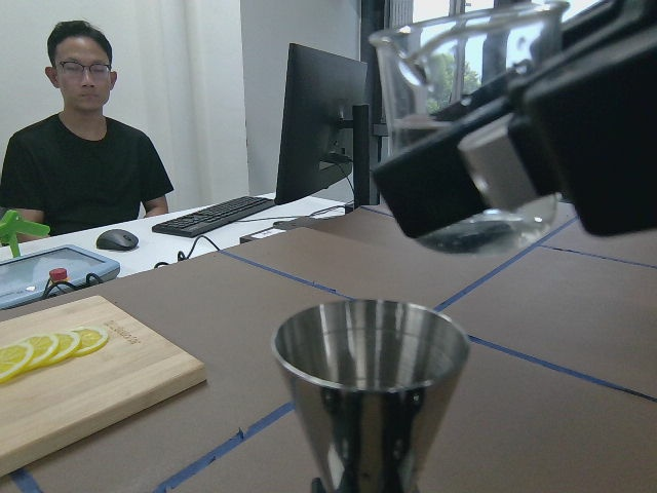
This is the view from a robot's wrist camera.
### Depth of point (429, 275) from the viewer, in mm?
712 mm.

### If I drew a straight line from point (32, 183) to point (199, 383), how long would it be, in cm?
That's roughly 131.8 cm.

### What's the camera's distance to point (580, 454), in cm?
It's 35.7 cm away.

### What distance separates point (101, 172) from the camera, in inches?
Approximately 61.8 in.

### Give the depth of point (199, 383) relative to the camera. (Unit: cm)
Approximately 44.3 cm.

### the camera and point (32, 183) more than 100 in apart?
No

